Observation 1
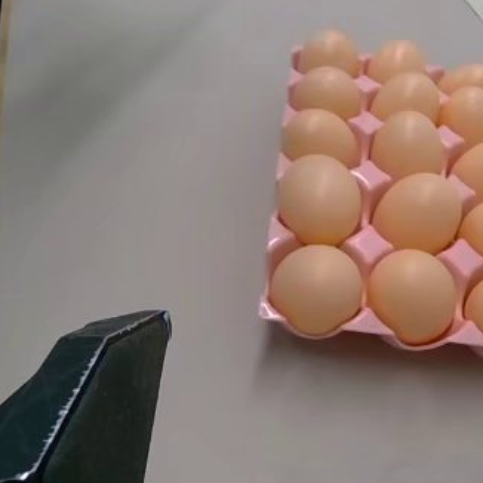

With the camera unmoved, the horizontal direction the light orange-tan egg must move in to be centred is left.
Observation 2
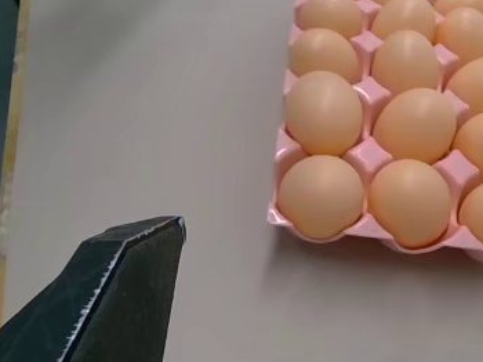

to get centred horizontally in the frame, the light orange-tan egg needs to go left.
